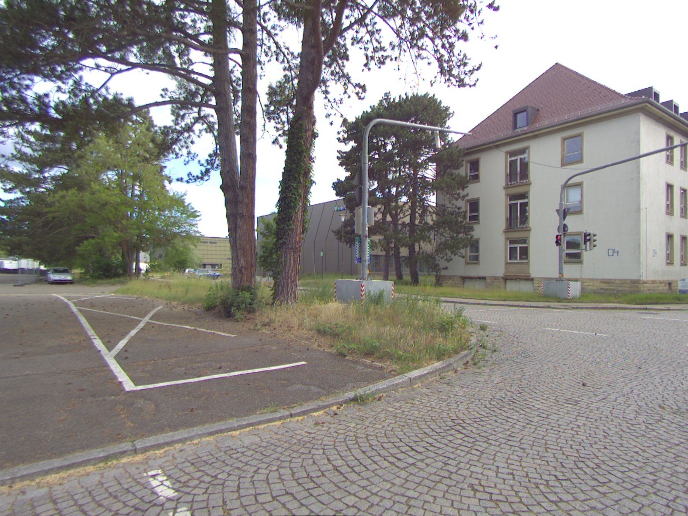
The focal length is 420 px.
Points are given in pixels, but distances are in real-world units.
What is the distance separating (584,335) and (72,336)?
10.9 metres

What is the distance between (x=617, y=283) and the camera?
2954cm

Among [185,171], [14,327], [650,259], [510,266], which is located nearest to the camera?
[14,327]

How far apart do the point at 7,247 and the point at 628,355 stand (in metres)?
51.3

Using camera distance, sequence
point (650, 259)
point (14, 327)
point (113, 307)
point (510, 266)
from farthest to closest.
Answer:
point (510, 266) > point (650, 259) > point (113, 307) > point (14, 327)

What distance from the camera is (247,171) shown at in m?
11.5

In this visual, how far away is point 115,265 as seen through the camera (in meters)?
38.2

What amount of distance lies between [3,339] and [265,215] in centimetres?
3491

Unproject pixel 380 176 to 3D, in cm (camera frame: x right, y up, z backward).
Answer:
(288, 628, -3432)

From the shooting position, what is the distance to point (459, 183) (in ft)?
118

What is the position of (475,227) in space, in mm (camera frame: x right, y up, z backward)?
(11580, 2623, -38259)

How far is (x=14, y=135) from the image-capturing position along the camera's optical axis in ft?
30.2

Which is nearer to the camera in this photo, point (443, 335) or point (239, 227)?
point (443, 335)

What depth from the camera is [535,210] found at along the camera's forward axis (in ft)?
112

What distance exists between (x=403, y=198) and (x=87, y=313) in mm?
28437

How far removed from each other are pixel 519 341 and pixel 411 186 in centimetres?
3063

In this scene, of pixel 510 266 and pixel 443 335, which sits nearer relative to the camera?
pixel 443 335

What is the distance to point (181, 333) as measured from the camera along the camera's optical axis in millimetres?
8219

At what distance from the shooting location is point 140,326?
29.6 feet

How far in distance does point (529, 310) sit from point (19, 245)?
41.8 meters

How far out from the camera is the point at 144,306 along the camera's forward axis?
477 inches

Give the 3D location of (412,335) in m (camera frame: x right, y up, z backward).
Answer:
(1.22, -1.34, -7.72)

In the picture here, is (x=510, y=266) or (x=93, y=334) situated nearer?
(x=93, y=334)
